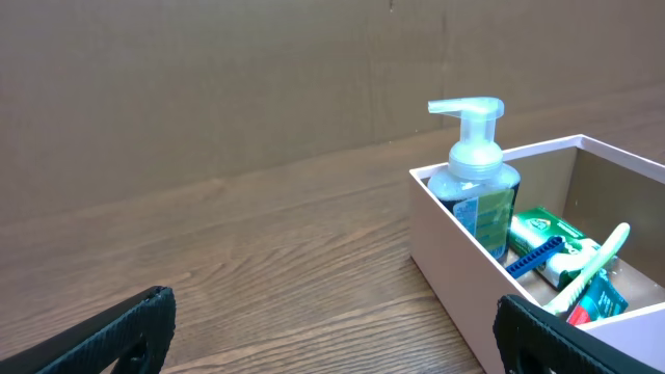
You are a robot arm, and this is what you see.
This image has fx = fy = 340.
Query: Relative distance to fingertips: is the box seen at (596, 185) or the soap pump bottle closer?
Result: the soap pump bottle
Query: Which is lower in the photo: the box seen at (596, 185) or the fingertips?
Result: the fingertips
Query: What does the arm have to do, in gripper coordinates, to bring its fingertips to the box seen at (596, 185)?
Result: 26.0 cm to the right; 7.1 cm down; 22.7 cm forward
